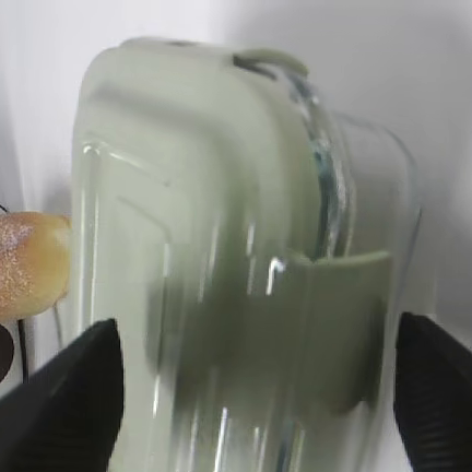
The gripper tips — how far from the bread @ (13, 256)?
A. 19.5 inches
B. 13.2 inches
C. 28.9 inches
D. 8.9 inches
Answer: D. 8.9 inches
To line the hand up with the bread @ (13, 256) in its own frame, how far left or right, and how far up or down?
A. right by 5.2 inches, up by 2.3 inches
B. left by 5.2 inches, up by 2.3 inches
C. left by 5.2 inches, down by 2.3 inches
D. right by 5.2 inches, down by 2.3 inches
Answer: C. left by 5.2 inches, down by 2.3 inches
